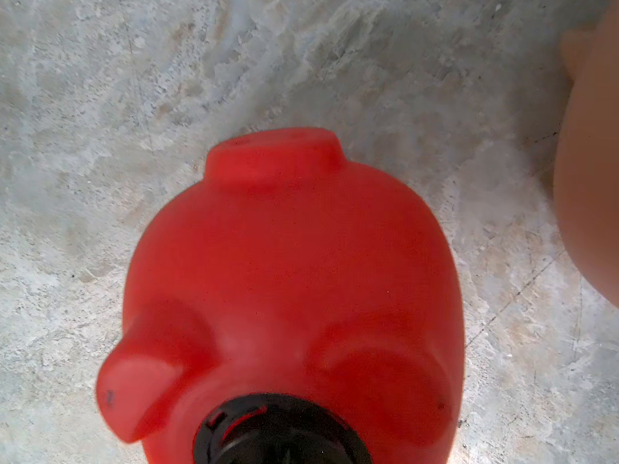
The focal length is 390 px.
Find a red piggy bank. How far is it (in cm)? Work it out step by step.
Location: (293, 288)
Edges: (108, 356), (462, 371)
Apparent span = √((462 - 108)² + (371 - 356)²) = 354 px
Actual span ≈ 8.3 cm
Depth = focal length × actual span / apparent span = 390 × 8.3 / 354 = 9.1 cm
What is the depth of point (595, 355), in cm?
16.2
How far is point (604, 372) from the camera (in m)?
0.162
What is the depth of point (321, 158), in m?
0.101
